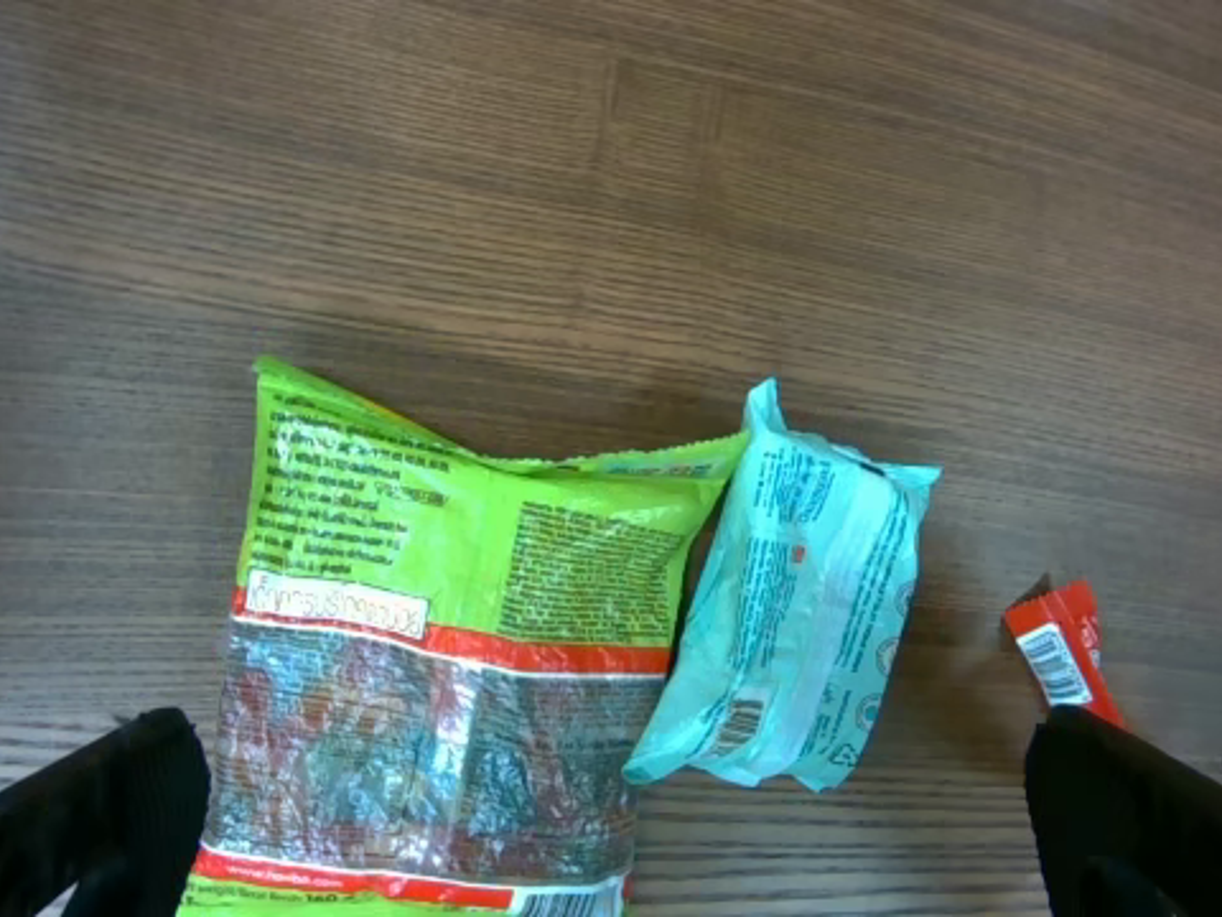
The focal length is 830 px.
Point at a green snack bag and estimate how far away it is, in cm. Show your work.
Location: (456, 584)
Endpoints: (232, 638), (655, 698)
Apparent span = sqrt((655 - 232)^2 + (698 - 638)^2) = 427 px
Physical span ≈ 12.2 cm
Distance from the camera = focal length * physical span / apparent span = 830 * 12.2 / 427 = 23.7 cm
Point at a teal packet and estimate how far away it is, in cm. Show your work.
Location: (775, 691)
Endpoints: (736, 784), (847, 450)
Apparent span = sqrt((847 - 736)^2 + (784 - 450)^2) = 352 px
Physical span ≈ 11.0 cm
Distance from the camera = focal length * physical span / apparent span = 830 * 11.0 / 352 = 25.9 cm
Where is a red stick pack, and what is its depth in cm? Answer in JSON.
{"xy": [1052, 622], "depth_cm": 31.7}
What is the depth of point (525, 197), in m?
0.259
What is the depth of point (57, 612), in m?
0.229
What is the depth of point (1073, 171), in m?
0.313
